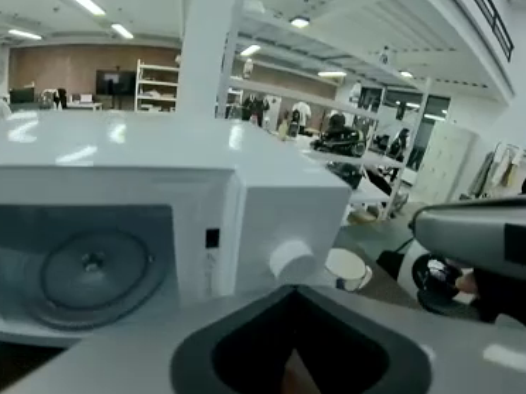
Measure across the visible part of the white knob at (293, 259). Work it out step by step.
Physical size ~ 3.4 cm
Opposite edges: (272, 271), (311, 251)
Size in the image = sqrt((311 - 272)**2 + (271 - 251)**2) = 44 px
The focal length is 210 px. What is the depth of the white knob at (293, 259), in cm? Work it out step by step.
Distance = focal length * physical size / size in the image = 210 * 3.4 / 44 = 16.2 cm
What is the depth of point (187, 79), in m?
0.925
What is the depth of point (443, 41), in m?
2.298
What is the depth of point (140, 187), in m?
0.128
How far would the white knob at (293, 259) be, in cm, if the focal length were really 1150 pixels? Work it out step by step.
Distance = focal length * physical size / size in the image = 1150 * 3.4 / 44 = 88.9 cm
